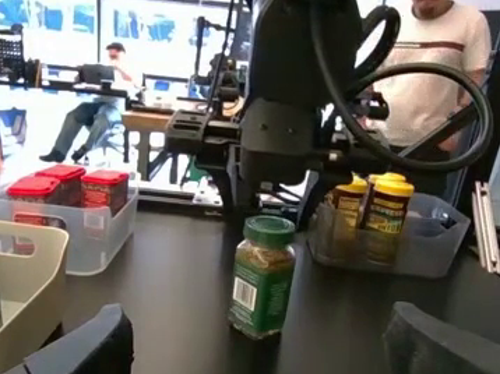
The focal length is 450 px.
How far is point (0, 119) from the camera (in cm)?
319.7
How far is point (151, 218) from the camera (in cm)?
70.2
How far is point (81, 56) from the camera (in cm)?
332.9
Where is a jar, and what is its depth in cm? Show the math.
Location: (261, 278)
Edge pixels: (255, 338), (270, 215)
Size in the image = sqrt((270 - 255)^2 + (338 - 215)^2) = 124 px
True size ≈ 11.8 cm
Depth = focal length * true size / size in the image = 450 * 11.8 / 124 = 42.8 cm
